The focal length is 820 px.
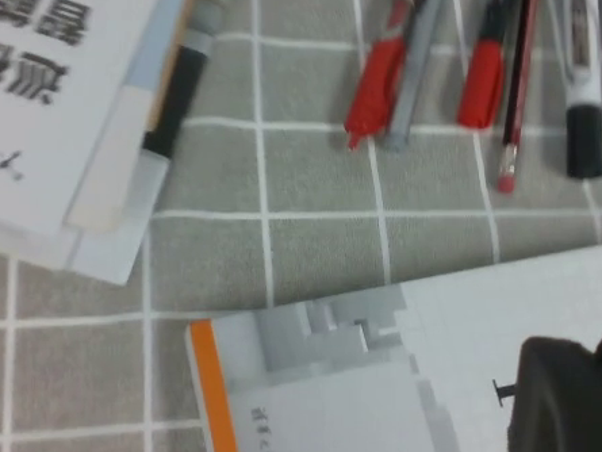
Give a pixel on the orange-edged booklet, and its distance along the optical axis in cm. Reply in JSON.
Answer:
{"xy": [360, 403], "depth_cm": 29.5}

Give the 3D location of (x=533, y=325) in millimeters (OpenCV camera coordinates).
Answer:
(90, 39, 322)

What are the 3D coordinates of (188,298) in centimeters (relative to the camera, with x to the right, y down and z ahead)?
(-4.2, 2.7, 30.5)

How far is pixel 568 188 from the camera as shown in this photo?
14.09 inches

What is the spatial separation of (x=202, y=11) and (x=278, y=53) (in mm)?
36

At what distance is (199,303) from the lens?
0.306 metres

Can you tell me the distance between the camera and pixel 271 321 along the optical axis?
0.295 meters

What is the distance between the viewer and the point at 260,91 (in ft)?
1.111

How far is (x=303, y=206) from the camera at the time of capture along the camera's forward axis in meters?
0.327

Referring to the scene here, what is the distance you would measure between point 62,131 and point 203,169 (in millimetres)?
57

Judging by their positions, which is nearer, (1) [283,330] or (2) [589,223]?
(1) [283,330]

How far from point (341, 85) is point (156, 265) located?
0.112 meters

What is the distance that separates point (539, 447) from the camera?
10.7cm

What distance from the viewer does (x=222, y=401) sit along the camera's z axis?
281mm

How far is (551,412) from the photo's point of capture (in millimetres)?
102

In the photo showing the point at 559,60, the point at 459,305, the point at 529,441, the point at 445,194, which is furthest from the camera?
the point at 559,60

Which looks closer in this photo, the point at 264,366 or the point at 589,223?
the point at 264,366

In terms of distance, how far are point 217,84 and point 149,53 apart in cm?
3.4
